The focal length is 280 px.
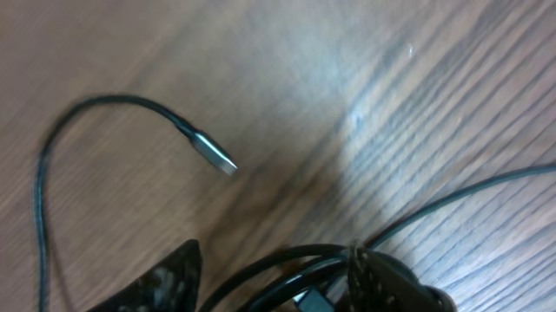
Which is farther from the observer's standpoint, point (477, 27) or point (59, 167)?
point (59, 167)

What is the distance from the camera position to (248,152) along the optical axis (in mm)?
169

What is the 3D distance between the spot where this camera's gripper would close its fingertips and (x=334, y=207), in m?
0.077

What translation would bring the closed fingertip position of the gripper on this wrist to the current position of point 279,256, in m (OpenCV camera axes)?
(0.001, 0.027, 0.076)

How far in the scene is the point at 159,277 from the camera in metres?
0.068

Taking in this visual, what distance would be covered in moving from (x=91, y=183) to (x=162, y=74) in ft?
0.282

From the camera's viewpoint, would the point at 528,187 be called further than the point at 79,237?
No

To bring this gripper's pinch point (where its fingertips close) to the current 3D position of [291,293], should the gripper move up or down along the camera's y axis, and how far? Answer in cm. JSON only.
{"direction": "down", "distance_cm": 4.8}

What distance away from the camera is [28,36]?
7.13 inches

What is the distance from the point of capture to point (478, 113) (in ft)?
0.495

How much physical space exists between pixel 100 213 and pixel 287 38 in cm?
16.3

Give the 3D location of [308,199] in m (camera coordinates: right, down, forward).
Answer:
(0.018, 0.025, 0.166)

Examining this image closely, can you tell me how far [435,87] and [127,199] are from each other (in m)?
0.197

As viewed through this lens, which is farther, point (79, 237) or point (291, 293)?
point (79, 237)

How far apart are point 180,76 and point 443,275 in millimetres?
193

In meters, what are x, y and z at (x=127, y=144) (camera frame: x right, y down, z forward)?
(-0.096, -0.008, 0.178)

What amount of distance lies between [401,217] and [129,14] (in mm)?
203

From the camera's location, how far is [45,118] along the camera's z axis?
0.604ft

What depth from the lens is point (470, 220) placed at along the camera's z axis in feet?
0.511

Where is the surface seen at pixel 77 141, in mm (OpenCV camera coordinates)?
(-131, -10, 182)

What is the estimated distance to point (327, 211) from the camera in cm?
16.5

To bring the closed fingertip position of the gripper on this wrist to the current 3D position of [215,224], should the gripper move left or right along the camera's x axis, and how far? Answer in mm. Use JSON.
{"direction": "left", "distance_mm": 38}

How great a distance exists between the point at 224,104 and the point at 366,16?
94 millimetres

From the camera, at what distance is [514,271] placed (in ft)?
0.509

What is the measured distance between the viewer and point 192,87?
0.170 meters
